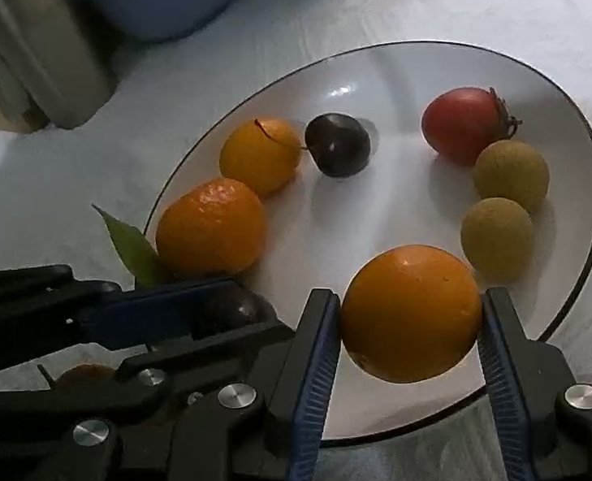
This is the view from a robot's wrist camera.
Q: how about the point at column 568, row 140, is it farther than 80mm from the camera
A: yes
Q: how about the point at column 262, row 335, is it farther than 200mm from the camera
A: no
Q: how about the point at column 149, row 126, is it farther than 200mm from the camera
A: yes
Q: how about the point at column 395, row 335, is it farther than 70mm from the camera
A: yes
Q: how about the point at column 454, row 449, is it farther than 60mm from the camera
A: yes
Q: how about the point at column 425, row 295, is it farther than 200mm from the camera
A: no
